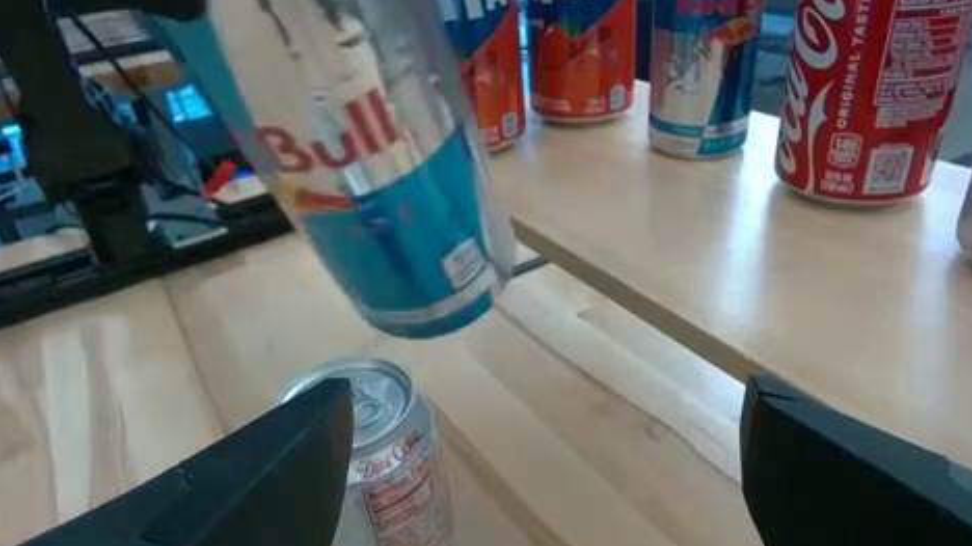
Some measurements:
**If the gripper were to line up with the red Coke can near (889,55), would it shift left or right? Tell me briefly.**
I'd say right.

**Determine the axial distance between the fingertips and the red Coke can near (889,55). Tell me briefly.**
The red Coke can near (889,55): 17.8 centimeters.

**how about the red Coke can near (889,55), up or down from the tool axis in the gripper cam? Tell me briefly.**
Go up.

